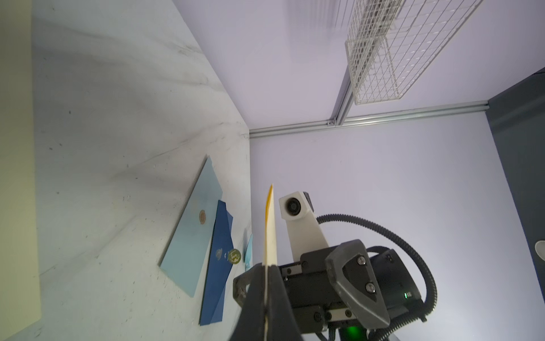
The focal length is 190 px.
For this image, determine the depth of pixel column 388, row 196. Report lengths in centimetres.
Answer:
Approx. 75.2 centimetres.
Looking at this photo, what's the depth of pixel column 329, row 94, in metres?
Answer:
Approx. 0.658 metres.
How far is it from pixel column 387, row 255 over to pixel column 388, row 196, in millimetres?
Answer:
Approx. 586 millimetres.
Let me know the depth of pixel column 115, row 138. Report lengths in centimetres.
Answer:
Approx. 20.4 centimetres.
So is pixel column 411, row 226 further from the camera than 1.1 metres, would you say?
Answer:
No.
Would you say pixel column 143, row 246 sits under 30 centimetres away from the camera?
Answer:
Yes.
